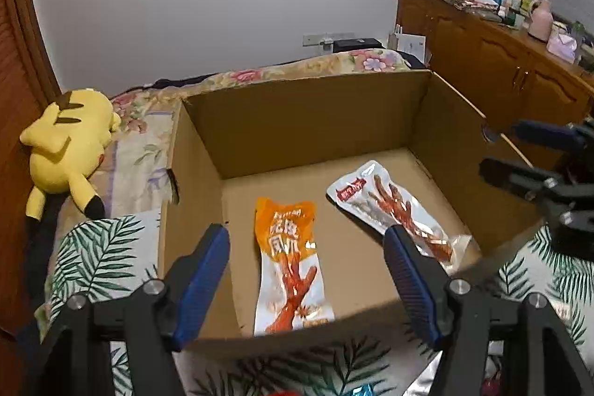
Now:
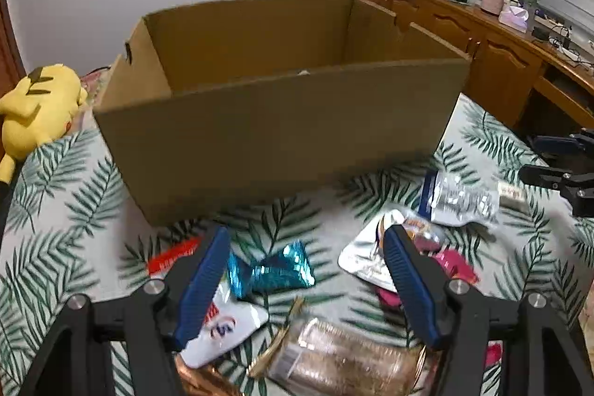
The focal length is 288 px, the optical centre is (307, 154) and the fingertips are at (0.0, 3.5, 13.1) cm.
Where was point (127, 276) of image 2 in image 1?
out of view
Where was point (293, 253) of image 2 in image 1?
[363, 395]
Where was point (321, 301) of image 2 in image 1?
out of view
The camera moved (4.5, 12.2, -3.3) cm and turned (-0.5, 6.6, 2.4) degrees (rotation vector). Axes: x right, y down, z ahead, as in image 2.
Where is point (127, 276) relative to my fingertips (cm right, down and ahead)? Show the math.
In image 1: out of view, so can't triangulate
Depth: about 18.2 cm
Right of the camera: about -14.4 cm
Down from the camera: about 9.8 cm
From the fingertips = (right, down, depth) - fingertips = (-14.4, 9.8, 18.2) - (0.0, 3.5, 13.1) = (-14.4, 6.3, 5.1) cm
If I closed now, would that point be between the fingertips? no
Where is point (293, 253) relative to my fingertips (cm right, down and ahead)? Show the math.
In image 1: (363, 395)
Lens distortion: too large to triangulate
Depth: about 20.9 cm
Right of the camera: about -1.0 cm
Down from the camera: about 7.5 cm
From the fingertips = (right, down, depth) - fingertips = (-1.0, 7.5, 20.9) - (0.0, 3.5, 13.1) = (-1.0, 4.0, 7.8) cm
If I closed now, would that point be between the fingertips? no
